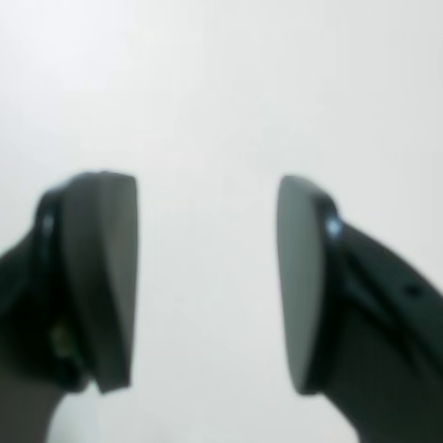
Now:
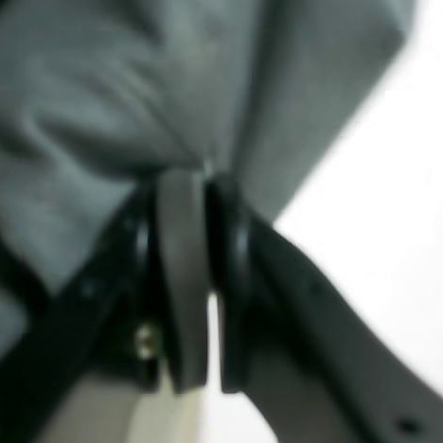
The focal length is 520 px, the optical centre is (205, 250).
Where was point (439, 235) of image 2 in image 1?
[77, 8]
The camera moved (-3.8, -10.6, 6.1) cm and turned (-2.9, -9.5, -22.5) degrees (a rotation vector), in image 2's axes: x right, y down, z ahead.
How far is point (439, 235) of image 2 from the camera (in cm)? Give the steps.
Match in image 1: (77, 8)
Lens distortion: small
Without the rotation = (77, 8) rotated by (2.9, 9.5, 22.5) degrees = (269, -36)
Shift in y = -36 − 235 = -271 px
Pixels from centre = -36 − 250 = -286 px
Depth = (focal length × move down − pixels from centre × move ahead) ÷ shift = (520 × (-10.6) − (-286) × 6.1) ÷ (-271) = (-5512 − (-1744.6)) ÷ (-271) = -3767.4 ÷ (-271) = 13.9 cm
